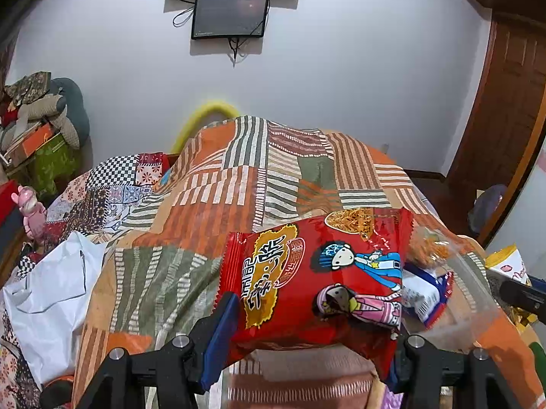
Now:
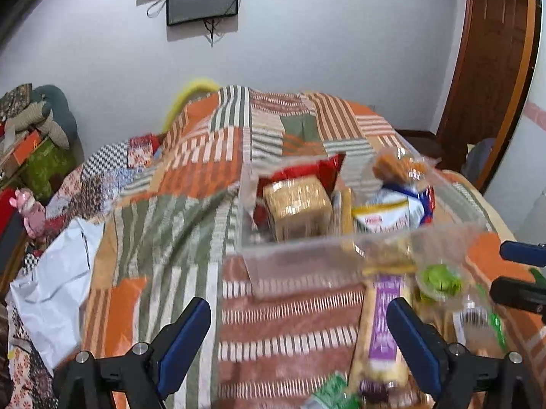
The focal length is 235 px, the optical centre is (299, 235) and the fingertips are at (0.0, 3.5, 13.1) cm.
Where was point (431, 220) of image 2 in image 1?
[445, 307]
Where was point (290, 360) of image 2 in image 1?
out of view
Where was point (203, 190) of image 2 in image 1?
[212, 243]
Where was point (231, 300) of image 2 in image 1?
[237, 376]
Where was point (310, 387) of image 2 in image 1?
out of view
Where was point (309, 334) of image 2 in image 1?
out of view
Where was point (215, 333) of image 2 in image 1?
out of view
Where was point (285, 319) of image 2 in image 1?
[292, 404]
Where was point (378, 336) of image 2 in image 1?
out of view
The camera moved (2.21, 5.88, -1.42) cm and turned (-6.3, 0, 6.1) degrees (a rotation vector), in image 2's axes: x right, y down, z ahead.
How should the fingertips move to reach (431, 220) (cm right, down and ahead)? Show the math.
In image 1: (445, 307)
Lens distortion: too large to triangulate
Estimated depth ≈ 25.5 cm
Right of the camera ≈ 16.1 cm
Down from the camera ≈ -1.8 cm
Offset = (right, down, depth) - fingertips = (16.1, -1.8, 25.5) - (0.0, 3.5, 13.1) = (16.1, -5.3, 12.4) cm
Between the fingers? no
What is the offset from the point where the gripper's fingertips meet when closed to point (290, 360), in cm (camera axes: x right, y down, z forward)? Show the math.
In image 1: out of view, so can't triangulate
Estimated depth ≈ 17.6 cm
Right of the camera ≈ -0.8 cm
Down from the camera ≈ 10.5 cm
Offset = (right, down, depth) - fingertips = (-0.8, 10.5, 17.6) - (0.0, 3.5, 13.1) = (-0.8, 7.0, 4.5) cm
Between the fingers? no
